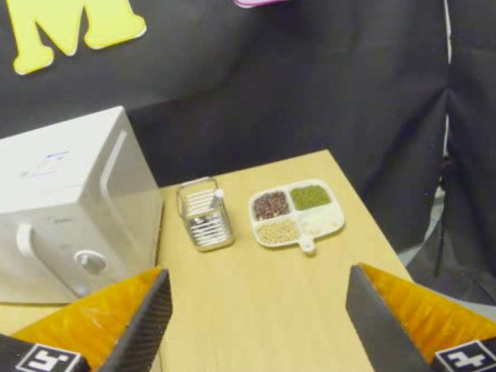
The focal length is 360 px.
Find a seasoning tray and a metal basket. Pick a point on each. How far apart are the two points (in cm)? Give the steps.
Seasoning tray: pixel (297, 213), depth ≈ 60.8 cm
Metal basket: pixel (199, 194), depth ≈ 63.4 cm
Difference across the image ≈ 17.9 cm
Depth difference = 63.4 − 60.8 = 2.6 cm
Distance = √(difference across the image² + depth difference²) = √(17.9² + 2.6²) = 18.1 cm
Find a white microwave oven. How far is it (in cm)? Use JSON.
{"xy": [41, 208], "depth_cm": 36.9}
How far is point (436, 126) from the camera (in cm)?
97.5
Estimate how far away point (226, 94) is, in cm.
85.1
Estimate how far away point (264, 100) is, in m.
0.870
